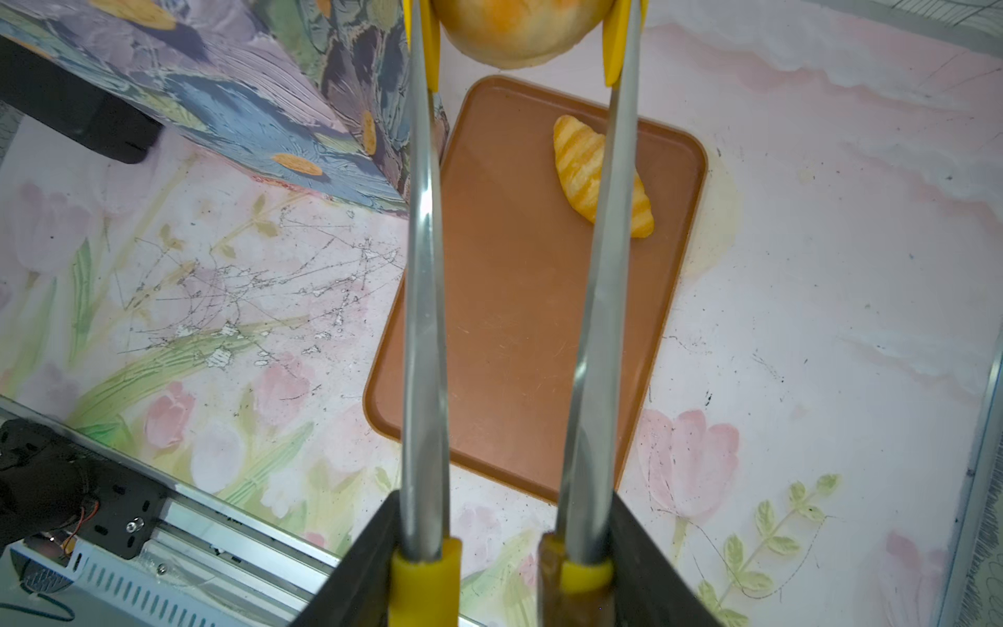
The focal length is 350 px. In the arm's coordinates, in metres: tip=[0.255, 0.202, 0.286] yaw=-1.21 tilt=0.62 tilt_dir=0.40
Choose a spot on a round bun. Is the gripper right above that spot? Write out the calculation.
Round bun: pixel (521, 33)
Going straight down, the gripper lands at: (505, 402)
Error right in the picture ≈ 0.006 m
Error up in the picture ≈ 0.117 m
Picture right, in the arm's axes = (cos(yaw), sin(yaw)) = (cos(-1.21), sin(-1.21)) = (0.353, -0.936)
Picture up, in the arm's axes = (-sin(yaw), cos(yaw)) = (0.936, 0.353)
Move = error right × picture right + error up × picture up = 0.006 × (0.353, -0.936) + 0.117 × (0.936, 0.353) = (0.112, 0.036) m
New position = tip + move = (0.255, 0.202) + (0.112, 0.036) = (0.367, 0.238) m
Distance to move = √(0.112² + 0.036²) = 0.118 m
Lined up (within 0.02 m)? 0.118 ≥ 0.02, so no
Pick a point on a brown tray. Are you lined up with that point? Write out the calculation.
Brown tray: pixel (516, 353)
Going straight down, the gripper lands at: (505, 402)
Error right in the picture ≈ 0.011 m
Error up in the picture ≈ 0.046 m
Picture right, in the arm's axes = (cos(yaw), sin(yaw)) = (cos(-1.21), sin(-1.21)) = (0.353, -0.936)
Picture up, in the arm's axes = (-sin(yaw), cos(yaw)) = (0.936, 0.353)
Move = error right × picture right + error up × picture up = 0.011 × (0.353, -0.936) + 0.046 × (0.936, 0.353) = (0.047, 0.006) m
New position = tip + move = (0.255, 0.202) + (0.047, 0.006) = (0.302, 0.208) m
Distance to move = √(0.047² + 0.006²) = 0.047 m
Lined up (within 0.02 m)? 0.047 ≥ 0.02, so no
